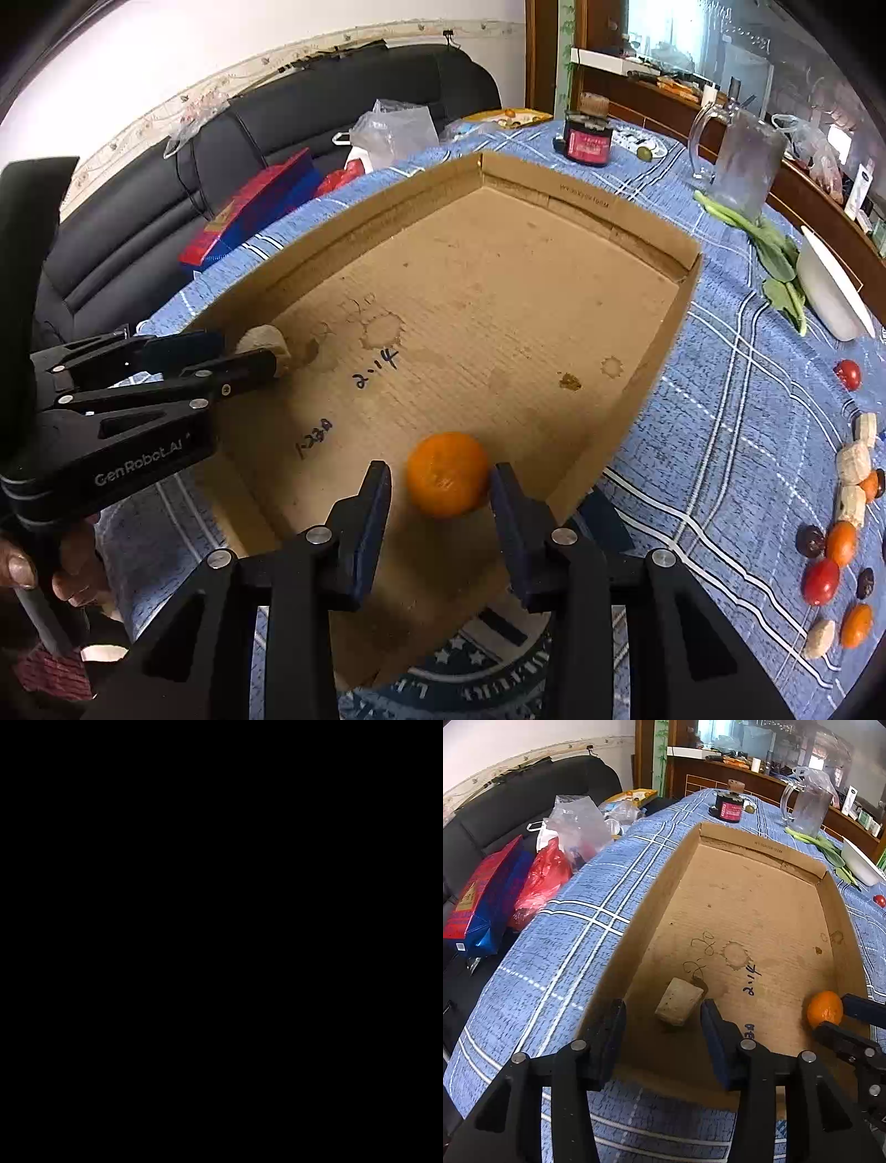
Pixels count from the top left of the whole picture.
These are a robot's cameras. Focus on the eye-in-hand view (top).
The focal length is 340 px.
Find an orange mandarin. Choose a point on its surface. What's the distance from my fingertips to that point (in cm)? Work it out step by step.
Where the fingertips would meet: pixel (441, 474), depth ≈ 12.9 cm
Orange mandarin: pixel (449, 474), depth ≈ 11.9 cm
Forward = object depth - fingertip depth = 11.9 - 12.9 = -1.0 cm
Right of the fingertips ≈ 0.3 cm
Down from the fingertips ≈ -0.3 cm
Total distance = √(forward² + right² + down²) = √((-1.0)² + 0.3² + (-0.3)²) = 1.1 cm
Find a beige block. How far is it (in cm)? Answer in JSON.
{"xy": [264, 340], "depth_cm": 16.3}
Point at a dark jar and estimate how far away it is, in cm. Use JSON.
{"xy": [586, 146], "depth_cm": 29.0}
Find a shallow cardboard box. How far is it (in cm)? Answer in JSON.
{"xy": [580, 189], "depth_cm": 21.4}
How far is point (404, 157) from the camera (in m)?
0.604
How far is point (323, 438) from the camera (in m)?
0.158
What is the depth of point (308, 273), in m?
0.211
